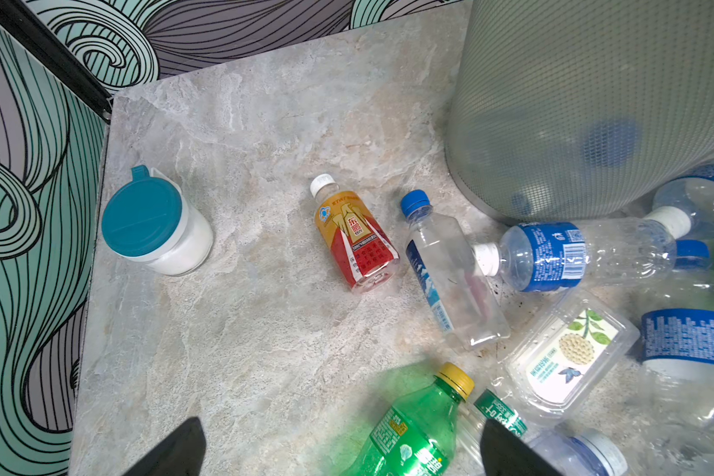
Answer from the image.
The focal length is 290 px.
If the photo is rotated 90 degrees clockwise, which ends up farther right: the yellow cap at <452, 374> or the green bottle at <406, 455>?

the yellow cap

Scanning the photo from top to bottom, do you reach the yellow cap at <452, 374> after the green bottle at <406, 455>?

no

